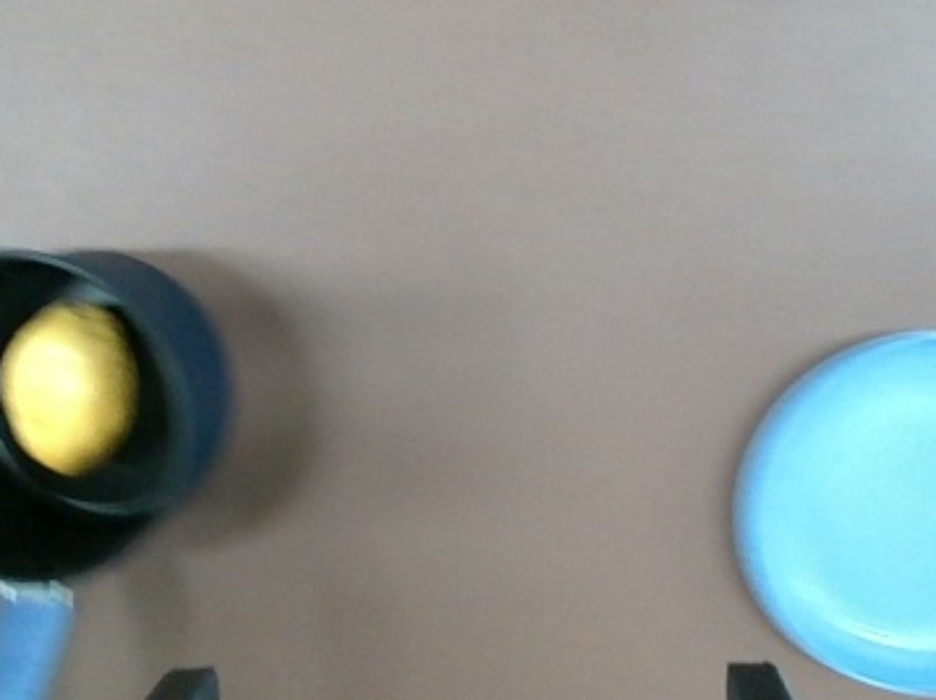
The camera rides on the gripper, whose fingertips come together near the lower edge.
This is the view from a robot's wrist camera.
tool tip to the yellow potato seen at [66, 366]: 42.8 centimeters
